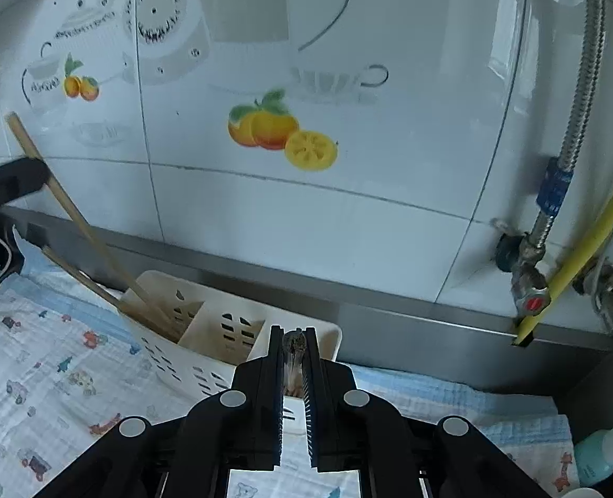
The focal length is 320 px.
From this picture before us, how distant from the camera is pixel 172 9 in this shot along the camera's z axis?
0.207 m

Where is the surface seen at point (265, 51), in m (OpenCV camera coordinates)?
(-0.031, -0.158, 0.223)

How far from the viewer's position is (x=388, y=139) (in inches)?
9.75

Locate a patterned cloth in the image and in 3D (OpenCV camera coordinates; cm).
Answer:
(27,403), at (-36.2, 20.2, 26.7)

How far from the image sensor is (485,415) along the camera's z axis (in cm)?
32.9

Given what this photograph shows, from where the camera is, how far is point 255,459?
64 mm

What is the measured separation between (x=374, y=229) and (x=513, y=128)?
16.0 centimetres

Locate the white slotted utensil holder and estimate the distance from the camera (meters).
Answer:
(205,319), 0.292 meters

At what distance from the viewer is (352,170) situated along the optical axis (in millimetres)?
271

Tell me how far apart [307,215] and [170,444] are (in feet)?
0.853

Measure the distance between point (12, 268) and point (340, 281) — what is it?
2.094 feet

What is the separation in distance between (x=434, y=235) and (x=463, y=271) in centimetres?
5.5

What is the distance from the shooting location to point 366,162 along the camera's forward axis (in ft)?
0.868

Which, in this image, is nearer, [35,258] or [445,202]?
[445,202]

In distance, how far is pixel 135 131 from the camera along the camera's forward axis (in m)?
0.291

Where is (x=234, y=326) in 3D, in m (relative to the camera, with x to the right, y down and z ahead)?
(-0.069, 0.075, 0.301)

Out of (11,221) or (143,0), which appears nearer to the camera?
(143,0)

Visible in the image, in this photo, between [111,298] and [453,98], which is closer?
[453,98]

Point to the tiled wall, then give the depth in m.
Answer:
(342, 214), 0.300 m

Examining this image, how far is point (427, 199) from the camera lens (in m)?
0.270
